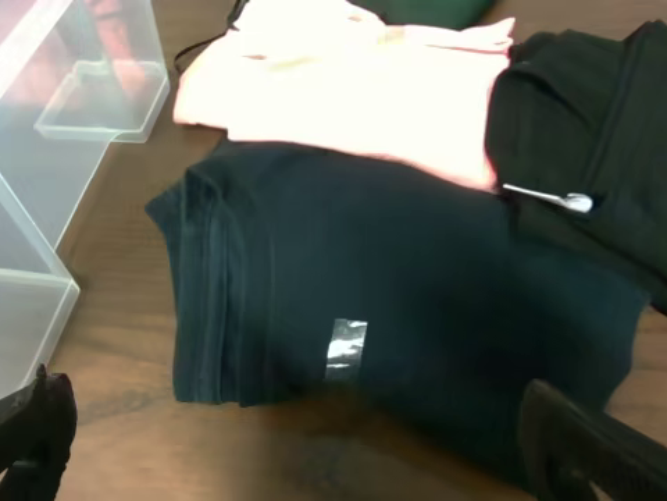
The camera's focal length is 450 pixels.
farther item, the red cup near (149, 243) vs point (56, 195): No red cup in this image.
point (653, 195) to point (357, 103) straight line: 14 centimetres.
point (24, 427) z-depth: 7 centimetres.
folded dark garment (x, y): (399, 320)
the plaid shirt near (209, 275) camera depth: No plaid shirt in this image.
